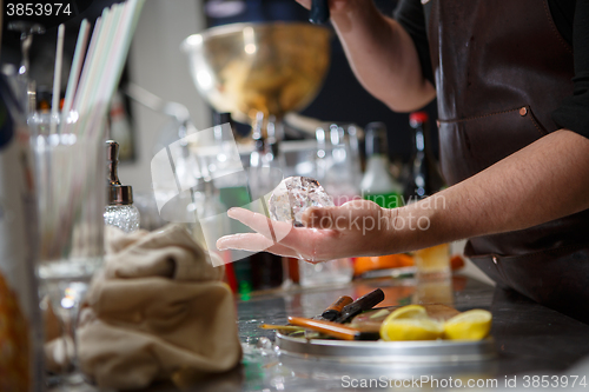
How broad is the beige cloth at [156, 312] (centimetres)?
14.6 cm
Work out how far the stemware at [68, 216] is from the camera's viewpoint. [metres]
0.696 m
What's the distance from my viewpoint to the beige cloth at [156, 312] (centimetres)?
72.2 cm
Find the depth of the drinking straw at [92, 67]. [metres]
0.728 m
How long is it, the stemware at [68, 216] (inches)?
8.8 in
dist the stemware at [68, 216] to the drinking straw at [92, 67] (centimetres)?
13.2 cm
